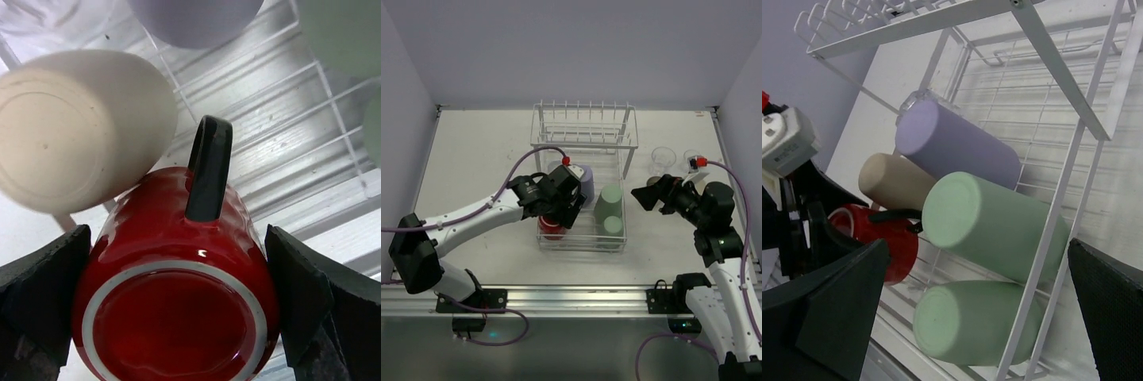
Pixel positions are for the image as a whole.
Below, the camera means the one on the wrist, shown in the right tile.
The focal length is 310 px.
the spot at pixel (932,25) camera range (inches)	8.6
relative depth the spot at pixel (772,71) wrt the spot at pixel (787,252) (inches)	18.2
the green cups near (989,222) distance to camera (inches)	8.9
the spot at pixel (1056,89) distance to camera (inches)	16.7
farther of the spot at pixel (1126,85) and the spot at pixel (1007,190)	spot at pixel (1126,85)
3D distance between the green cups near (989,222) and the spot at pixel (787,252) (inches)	7.3
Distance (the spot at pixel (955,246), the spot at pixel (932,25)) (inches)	6.1
